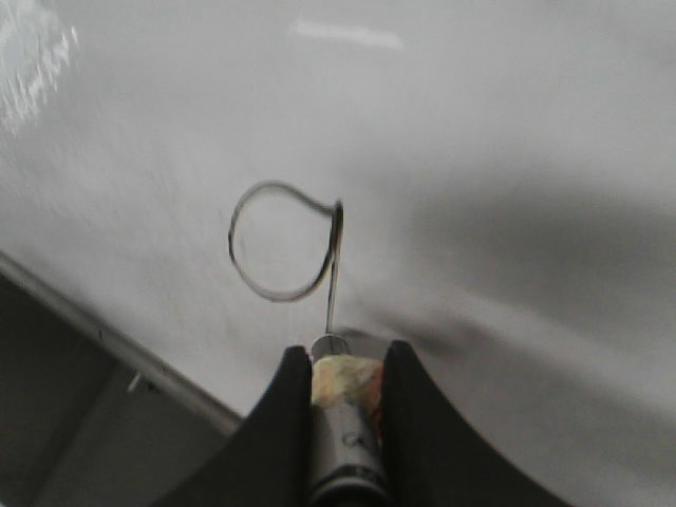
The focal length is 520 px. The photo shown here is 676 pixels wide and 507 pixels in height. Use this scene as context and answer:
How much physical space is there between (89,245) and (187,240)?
9.0 cm

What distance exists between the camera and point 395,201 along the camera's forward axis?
17.5 centimetres

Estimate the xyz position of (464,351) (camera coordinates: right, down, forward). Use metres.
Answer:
(0.041, 0.036, 0.172)

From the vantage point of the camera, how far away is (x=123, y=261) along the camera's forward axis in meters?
0.277

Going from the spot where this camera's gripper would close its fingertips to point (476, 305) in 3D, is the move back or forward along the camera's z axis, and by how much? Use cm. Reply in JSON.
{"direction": "forward", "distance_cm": 5.0}

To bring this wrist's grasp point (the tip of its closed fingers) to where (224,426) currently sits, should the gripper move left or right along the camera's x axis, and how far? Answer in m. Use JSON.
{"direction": "left", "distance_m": 0.062}

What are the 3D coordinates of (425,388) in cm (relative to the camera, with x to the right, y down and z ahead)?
(1.4, 2.5, 9.0)

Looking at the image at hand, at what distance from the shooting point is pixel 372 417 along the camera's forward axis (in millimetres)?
86

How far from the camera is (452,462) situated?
0.224ft

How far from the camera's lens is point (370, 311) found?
0.190 meters

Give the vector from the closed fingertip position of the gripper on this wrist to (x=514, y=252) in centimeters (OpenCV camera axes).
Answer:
(5.2, -2.9, 4.2)

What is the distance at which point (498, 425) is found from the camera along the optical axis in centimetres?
17.2

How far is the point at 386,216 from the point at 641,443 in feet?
0.331

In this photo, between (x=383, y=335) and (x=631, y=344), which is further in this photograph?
(x=383, y=335)

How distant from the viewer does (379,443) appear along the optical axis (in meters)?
0.075

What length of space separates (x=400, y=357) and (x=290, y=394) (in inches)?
0.93

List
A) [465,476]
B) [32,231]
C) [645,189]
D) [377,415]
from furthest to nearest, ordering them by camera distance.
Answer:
[32,231] → [645,189] → [377,415] → [465,476]

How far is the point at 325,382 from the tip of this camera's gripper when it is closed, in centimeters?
2.3

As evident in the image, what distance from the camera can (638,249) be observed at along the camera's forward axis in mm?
145

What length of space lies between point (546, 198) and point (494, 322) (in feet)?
0.139

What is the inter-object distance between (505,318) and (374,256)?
0.049 meters

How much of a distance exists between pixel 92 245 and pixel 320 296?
0.160 m

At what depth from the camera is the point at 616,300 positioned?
14.9 cm

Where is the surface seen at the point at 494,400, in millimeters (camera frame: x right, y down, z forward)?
(50, 52, 170)

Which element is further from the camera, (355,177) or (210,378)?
(210,378)

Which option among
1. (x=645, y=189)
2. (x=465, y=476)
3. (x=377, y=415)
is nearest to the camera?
(x=465, y=476)

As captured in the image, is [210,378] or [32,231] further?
[32,231]
